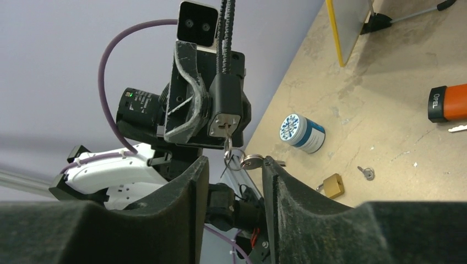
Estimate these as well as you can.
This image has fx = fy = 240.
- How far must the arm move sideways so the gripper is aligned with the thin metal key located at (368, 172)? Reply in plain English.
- Seen from the wrist camera, the thin metal key located at (368, 172) is offset from the fingertips by 0.205 m to the right.
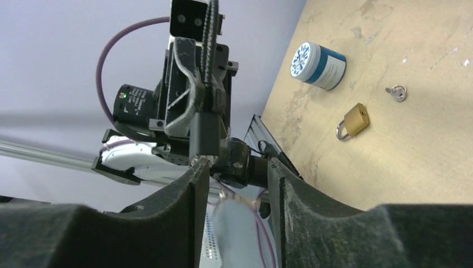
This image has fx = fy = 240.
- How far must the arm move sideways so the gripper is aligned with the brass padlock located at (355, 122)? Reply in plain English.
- Seen from the wrist camera, the brass padlock located at (355, 122) is offset from the fingertips by 0.157 m to the right.
